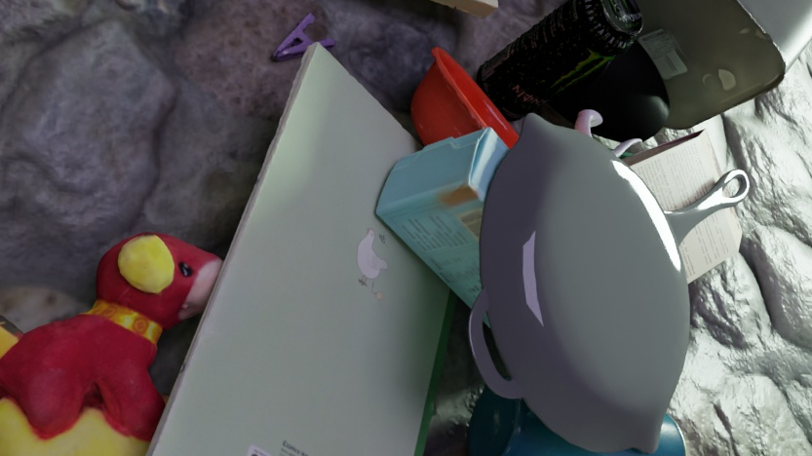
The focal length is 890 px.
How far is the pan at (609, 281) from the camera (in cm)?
58.3
